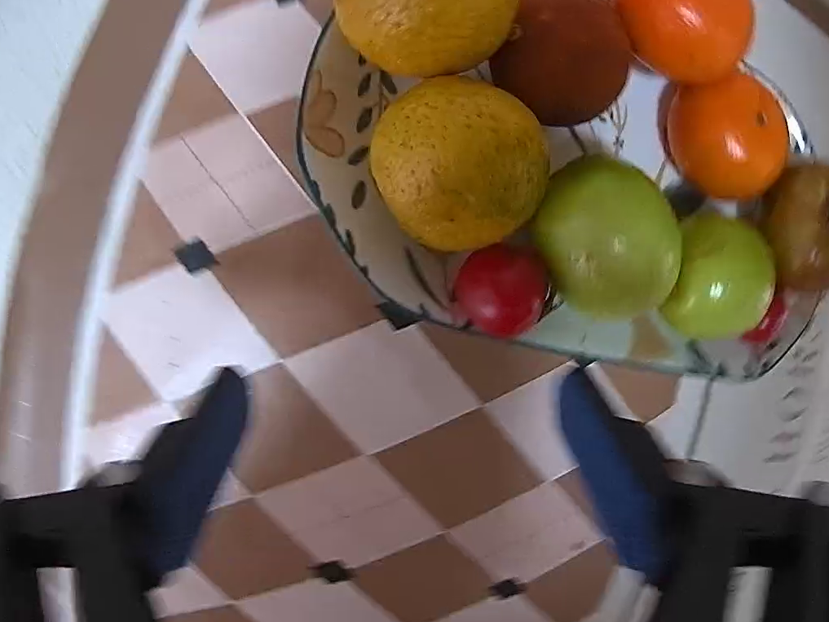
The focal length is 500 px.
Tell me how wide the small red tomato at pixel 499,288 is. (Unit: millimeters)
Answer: About 32 mm.
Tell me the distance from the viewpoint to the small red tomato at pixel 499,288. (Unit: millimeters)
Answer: Roughly 165 mm.
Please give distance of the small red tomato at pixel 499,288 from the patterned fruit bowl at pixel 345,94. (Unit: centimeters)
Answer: Close to 9.2 cm.
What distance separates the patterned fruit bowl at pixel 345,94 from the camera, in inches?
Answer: Maybe 7.3 in.
